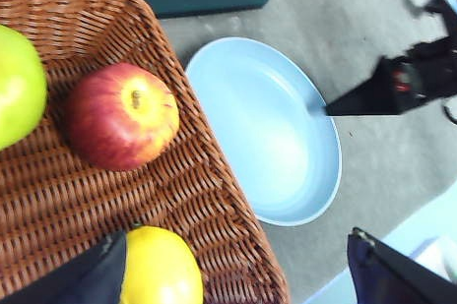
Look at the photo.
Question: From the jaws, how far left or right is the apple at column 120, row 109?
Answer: left: 7.5 cm

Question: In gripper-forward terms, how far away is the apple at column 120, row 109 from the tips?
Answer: 16.2 cm

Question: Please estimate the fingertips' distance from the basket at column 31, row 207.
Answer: 21.5 cm

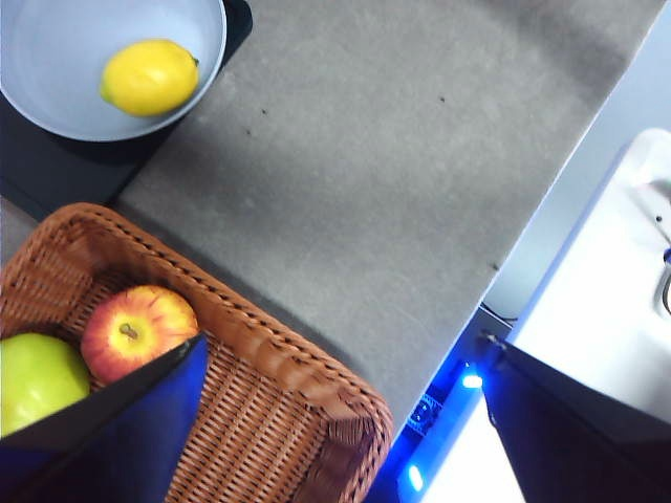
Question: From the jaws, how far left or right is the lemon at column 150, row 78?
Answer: left: 15.4 cm

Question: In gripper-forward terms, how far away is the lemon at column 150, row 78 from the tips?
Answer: 29.2 cm

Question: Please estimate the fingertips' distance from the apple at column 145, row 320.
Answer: 23.2 cm

